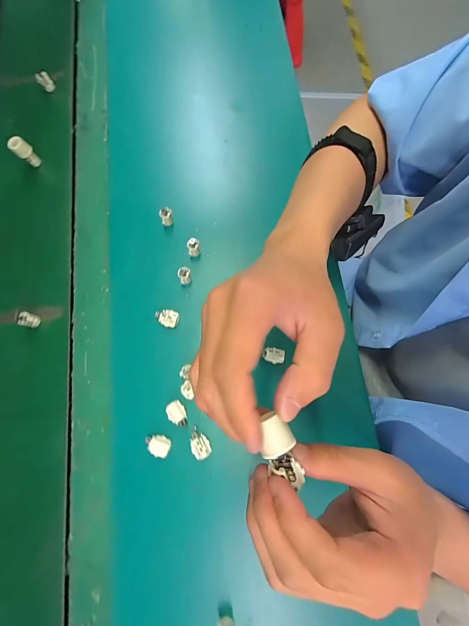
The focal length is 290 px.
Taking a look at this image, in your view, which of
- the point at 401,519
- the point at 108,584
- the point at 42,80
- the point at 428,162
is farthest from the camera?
the point at 42,80

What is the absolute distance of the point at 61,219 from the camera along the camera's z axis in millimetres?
536

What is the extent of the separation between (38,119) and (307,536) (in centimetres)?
67.2

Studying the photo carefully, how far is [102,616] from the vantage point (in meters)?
0.294

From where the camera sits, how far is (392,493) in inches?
6.52

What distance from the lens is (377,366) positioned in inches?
15.04

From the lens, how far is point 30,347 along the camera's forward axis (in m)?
0.396

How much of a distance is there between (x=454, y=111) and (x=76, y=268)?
0.431 meters

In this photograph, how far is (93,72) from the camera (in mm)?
472

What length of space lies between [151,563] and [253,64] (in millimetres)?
737

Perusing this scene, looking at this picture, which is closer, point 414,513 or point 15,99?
point 414,513

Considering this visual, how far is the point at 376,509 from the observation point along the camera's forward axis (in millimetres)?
162

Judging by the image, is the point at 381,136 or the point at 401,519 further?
the point at 381,136

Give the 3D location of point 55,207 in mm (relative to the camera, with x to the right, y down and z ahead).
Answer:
(-330, -194, 527)

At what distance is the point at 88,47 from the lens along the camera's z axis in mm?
483

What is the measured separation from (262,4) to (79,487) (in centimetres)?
76.9

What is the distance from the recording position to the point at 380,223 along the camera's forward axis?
318 millimetres

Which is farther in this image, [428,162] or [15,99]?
[15,99]

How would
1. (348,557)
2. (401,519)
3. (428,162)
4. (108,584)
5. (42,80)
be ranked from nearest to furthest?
(348,557) → (401,519) → (428,162) → (108,584) → (42,80)

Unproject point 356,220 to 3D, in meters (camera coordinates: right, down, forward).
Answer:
(0.125, -0.094, 0.292)

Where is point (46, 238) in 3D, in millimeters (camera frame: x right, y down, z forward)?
(-355, -139, 538)

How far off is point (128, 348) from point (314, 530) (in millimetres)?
292

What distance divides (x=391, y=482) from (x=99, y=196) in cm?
46.4
